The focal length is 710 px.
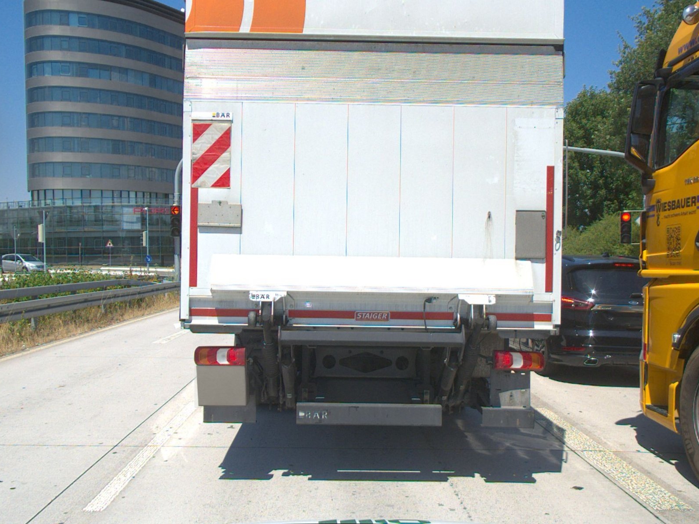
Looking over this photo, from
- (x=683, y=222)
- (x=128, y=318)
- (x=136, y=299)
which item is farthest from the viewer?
(x=136, y=299)

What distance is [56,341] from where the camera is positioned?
12911mm

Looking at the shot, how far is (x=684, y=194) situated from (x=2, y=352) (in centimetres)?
1000

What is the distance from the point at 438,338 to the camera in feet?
22.8

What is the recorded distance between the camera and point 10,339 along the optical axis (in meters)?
11.3

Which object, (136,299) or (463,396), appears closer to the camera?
(463,396)

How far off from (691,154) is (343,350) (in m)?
2.96

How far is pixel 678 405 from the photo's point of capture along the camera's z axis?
5.39 metres

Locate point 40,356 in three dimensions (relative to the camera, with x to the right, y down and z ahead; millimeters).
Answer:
(-4756, 1393, 10785)

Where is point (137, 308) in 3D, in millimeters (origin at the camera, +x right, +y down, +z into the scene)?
(-5963, 1242, 19787)

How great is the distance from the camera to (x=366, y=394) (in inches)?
207

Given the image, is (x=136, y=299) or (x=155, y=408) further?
(x=136, y=299)

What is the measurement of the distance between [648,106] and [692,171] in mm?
744

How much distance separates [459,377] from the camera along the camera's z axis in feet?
16.5

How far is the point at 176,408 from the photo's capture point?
733cm

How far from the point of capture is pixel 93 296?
1604cm

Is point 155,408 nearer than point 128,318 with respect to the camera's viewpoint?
Yes

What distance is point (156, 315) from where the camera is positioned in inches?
740

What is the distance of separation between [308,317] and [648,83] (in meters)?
3.37

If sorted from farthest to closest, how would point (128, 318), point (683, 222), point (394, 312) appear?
point (128, 318)
point (683, 222)
point (394, 312)

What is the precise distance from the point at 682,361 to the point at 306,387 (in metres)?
2.90

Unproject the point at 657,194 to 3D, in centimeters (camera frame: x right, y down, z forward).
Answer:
(254, -53, 587)

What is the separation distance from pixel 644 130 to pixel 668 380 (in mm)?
1969
